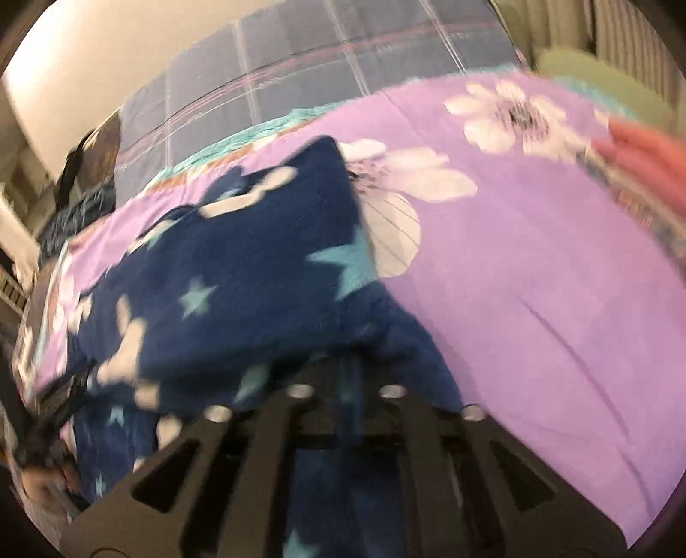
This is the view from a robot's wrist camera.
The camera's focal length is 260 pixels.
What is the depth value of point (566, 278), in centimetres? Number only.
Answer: 10.6
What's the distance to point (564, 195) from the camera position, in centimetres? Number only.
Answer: 17.2
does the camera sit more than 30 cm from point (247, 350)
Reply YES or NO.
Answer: NO.
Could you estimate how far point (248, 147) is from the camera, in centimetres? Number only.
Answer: 56.6
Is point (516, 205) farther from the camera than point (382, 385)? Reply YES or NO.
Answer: YES.
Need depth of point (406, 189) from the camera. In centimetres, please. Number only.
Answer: 19.2
